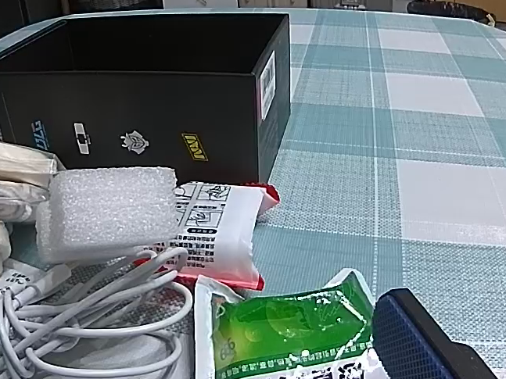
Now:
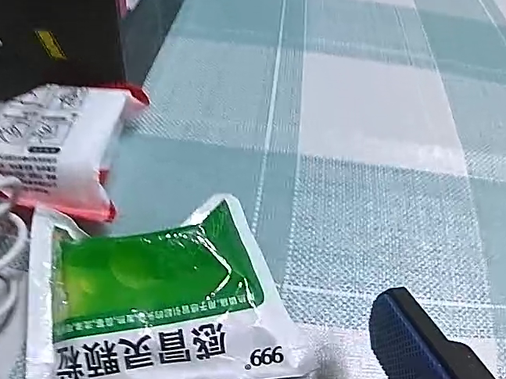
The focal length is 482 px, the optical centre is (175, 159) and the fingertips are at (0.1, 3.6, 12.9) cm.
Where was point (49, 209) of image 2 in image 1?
[208, 279]
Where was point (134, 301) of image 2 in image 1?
[291, 347]
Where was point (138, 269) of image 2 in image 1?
[292, 322]
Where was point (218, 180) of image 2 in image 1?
[341, 262]
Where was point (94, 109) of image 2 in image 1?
[238, 201]
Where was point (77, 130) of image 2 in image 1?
[227, 217]
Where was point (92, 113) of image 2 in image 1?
[237, 204]
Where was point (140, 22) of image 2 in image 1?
[267, 132]
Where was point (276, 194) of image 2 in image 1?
[388, 270]
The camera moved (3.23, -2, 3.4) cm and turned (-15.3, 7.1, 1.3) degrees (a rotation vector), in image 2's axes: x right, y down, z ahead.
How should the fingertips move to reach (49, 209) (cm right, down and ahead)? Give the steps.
Match in image 1: (208, 279)
Lens distortion: small
Without the rotation = (208, 279) rotated by (15.3, -7.1, -1.3) degrees = (149, 148)
Parallax in x = 149 - 49 = 100 px
Pixels from centre = 149 - 175 = -26 px
Depth = (focal length * move right - pixels from centre * move ahead) / parallax = (482 * 3.23 - (-26) * 3.4) / 100 = (1556.86 - (-88.4)) / 100 = 1645.26 / 100 = 16.5 cm
Right of the camera = (x - centre x) * depth / focal length = (49 - 175) * 16.5 / 482 = -4.3 cm
Down from the camera = (y - centre y) * depth / focal length = (209 - 159) * 16.5 / 482 = 1.7 cm
From the fingertips = (right, down, depth) - fingertips = (-4.3, 1.7, 16.5) - (0.1, 3.6, 12.9) = (-4.4, -1.9, 3.6) cm
Between the fingers? no
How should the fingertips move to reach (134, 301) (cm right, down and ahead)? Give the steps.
Match in image 1: (291, 347)
Lens distortion: too large to triangulate
Estimated depth: about 13.3 cm
Right of the camera: about -1.2 cm
Down from the camera: about 4.1 cm
From the fingertips = (right, down, depth) - fingertips = (-1.2, 4.1, 13.3) - (0.1, 3.6, 12.9) = (-1.3, 0.5, 0.4) cm
Between the fingers? yes
